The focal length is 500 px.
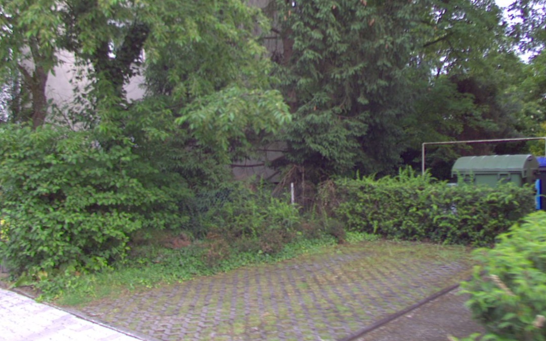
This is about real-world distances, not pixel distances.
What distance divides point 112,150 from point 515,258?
556 centimetres

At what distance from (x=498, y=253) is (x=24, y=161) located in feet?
22.1

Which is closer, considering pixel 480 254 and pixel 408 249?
pixel 480 254

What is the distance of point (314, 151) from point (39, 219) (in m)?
5.67

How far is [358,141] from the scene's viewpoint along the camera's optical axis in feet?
35.5

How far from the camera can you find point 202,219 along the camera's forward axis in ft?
28.0

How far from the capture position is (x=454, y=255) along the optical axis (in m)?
7.53

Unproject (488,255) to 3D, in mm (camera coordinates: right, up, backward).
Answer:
(3197, -1219, -7476)

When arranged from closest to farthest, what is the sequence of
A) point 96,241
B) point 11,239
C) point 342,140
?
1. point 11,239
2. point 96,241
3. point 342,140

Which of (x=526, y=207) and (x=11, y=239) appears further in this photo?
(x=526, y=207)

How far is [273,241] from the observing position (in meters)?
7.83

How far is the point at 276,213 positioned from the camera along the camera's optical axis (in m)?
8.80

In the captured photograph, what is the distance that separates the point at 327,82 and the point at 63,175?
5848 millimetres

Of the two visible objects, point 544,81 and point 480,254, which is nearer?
point 480,254

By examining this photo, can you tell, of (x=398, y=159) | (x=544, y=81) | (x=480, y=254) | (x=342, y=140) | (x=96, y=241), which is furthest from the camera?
(x=544, y=81)

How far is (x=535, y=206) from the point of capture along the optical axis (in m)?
7.87

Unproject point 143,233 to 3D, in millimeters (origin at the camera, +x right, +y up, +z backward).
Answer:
(-1812, -865, -7122)

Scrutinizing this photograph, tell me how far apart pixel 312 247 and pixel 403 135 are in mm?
4711

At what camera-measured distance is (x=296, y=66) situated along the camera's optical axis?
10.4m

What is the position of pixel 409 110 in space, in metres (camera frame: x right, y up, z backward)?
(3.38, 1.45, -12.51)

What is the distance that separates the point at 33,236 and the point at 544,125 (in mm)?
23252

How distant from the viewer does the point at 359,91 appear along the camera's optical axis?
36.6 ft

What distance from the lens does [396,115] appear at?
10.8 m
